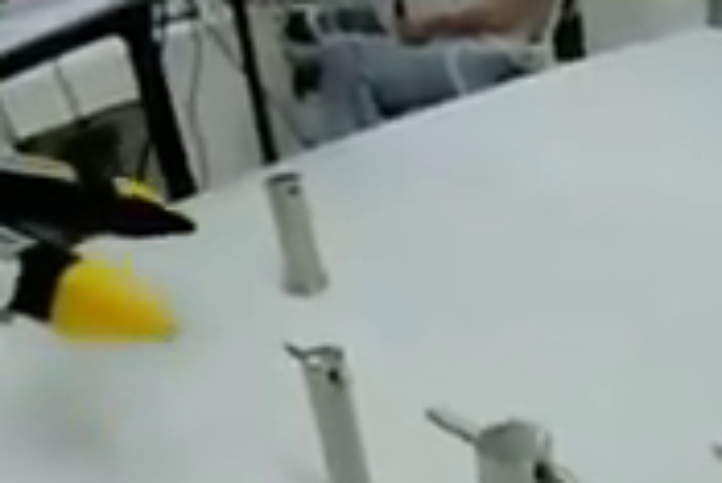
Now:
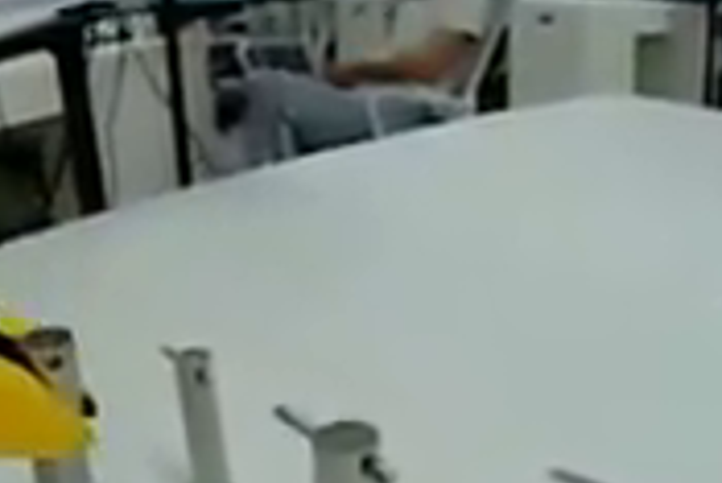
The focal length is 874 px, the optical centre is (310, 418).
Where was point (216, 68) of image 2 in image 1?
[288, 36]
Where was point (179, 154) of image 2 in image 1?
[260, 128]
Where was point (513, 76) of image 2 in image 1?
[585, 20]
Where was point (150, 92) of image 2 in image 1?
[226, 66]
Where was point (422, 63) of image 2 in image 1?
[495, 14]
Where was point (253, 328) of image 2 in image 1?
[374, 313]
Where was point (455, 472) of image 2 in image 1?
[618, 461]
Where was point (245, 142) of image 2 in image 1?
[325, 109]
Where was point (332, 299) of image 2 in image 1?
[451, 271]
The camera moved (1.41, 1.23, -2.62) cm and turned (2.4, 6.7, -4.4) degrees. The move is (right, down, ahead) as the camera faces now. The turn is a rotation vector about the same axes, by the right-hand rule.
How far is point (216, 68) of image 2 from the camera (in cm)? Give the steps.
Same point in image 1: (288, 36)
Lens distortion: too large to triangulate
Depth ≈ 235.4 cm
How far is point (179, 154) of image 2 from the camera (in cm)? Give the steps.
Same point in image 1: (260, 128)
Lens distortion: too large to triangulate
Depth ≈ 210.7 cm
